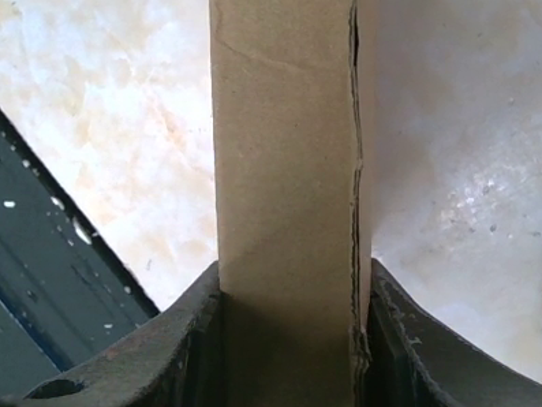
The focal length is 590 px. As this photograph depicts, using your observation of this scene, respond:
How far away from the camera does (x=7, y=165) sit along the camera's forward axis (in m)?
0.30

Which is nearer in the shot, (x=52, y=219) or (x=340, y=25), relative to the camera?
(x=340, y=25)

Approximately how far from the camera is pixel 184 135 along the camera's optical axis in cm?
27.0

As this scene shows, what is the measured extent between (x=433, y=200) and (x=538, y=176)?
0.04 metres

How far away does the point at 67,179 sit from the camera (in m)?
0.29

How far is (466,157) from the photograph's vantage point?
24.2 cm

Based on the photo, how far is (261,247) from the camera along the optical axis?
116 mm

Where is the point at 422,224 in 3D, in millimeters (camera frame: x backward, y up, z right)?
(-255, -9, 67)

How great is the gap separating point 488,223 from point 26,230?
22.2 centimetres

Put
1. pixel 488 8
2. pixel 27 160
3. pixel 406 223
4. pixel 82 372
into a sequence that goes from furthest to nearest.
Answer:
pixel 27 160 → pixel 406 223 → pixel 488 8 → pixel 82 372

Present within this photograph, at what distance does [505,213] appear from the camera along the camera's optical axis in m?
0.24

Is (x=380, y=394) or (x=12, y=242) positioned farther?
(x=12, y=242)

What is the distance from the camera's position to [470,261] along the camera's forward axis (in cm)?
25.5

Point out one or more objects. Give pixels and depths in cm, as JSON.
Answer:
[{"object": "paper box", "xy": [280, 60], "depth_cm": 10.7}]

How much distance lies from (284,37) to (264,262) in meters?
0.04

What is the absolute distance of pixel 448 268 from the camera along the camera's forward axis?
25.8 centimetres

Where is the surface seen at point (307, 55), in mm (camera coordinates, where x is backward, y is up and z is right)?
(-106, 27, 7)

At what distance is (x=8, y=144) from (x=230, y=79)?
21.8cm
